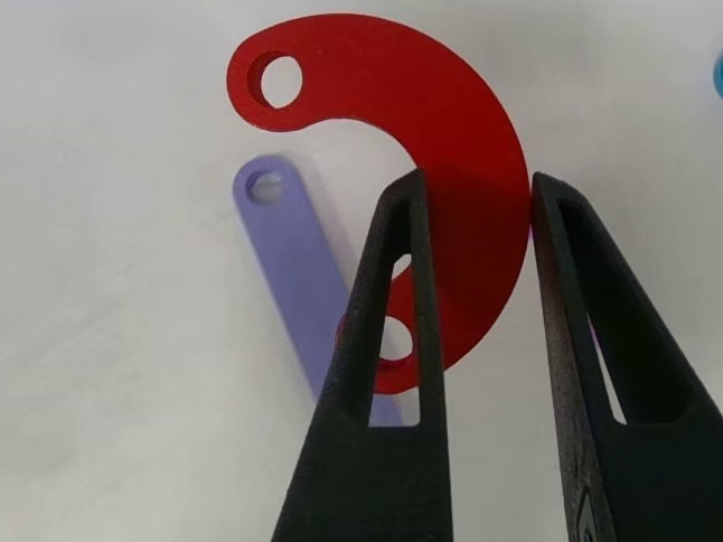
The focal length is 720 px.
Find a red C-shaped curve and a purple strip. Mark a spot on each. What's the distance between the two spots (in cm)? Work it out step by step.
Red C-shaped curve: at (415, 99), depth ≈ 13.5 cm
Purple strip: at (287, 245), depth ≈ 19.3 cm
Gap in the image plane ≈ 4.6 cm
Depth gap = 19.3 - 13.5 = 5.8 cm
Distance = sqrt(gap in the image plane^2 + depth gap^2) = sqrt(4.6^2 + 5.8^2) = 7.4 cm
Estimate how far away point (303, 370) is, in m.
0.189
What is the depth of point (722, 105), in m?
0.202
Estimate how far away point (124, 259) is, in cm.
20.1
